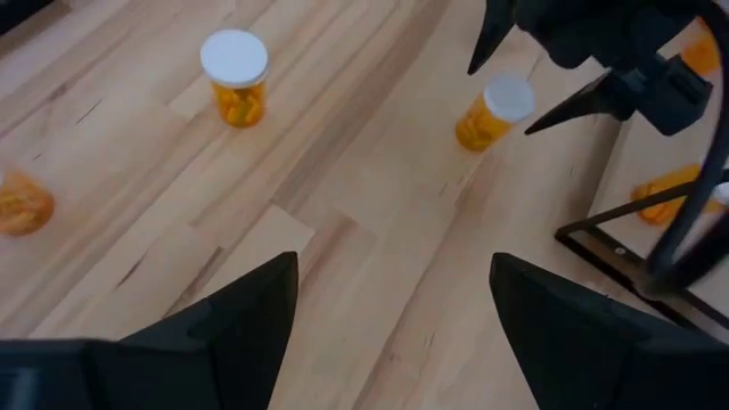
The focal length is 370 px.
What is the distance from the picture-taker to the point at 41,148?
272 millimetres

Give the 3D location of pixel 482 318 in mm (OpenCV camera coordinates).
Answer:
(97, 93, 309)

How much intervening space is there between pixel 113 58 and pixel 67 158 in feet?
0.313

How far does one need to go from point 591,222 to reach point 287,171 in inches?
10.26

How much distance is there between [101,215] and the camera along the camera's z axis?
0.267 m

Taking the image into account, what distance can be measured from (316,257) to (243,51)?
6.35 inches

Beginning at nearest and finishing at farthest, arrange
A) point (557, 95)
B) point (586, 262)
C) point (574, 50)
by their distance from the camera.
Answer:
point (574, 50), point (586, 262), point (557, 95)

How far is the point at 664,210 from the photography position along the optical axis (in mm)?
318

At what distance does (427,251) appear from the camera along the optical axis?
317mm

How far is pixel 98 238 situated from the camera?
262 mm

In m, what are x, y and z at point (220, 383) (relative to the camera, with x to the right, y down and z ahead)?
(-0.024, 0.029, 0.061)

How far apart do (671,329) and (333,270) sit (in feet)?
0.804

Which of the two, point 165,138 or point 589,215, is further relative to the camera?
point 589,215

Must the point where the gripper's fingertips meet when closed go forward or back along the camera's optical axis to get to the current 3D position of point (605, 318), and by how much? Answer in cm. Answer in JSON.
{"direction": "back", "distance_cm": 4.3}

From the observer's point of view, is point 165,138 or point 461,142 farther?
point 461,142

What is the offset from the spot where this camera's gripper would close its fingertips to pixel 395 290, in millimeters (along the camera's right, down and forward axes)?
(13, 48, 190)

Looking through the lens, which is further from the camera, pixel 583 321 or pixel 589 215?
pixel 589 215

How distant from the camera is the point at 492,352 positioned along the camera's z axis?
30.2 cm

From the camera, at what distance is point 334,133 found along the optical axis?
332mm

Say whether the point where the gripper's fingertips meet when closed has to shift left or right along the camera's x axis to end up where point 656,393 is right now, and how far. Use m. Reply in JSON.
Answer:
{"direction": "right", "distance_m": 0.033}

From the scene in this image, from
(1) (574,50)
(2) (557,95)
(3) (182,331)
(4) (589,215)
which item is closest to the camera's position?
(3) (182,331)

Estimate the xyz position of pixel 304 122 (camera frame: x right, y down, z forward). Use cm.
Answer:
(-5.5, -7.7, 32.9)

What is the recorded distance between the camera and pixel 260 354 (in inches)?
3.06

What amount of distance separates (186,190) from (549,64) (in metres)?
0.409

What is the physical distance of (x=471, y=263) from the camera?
12.70 inches

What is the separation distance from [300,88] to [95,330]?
0.246 metres

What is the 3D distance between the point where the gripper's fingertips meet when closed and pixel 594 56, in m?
0.163
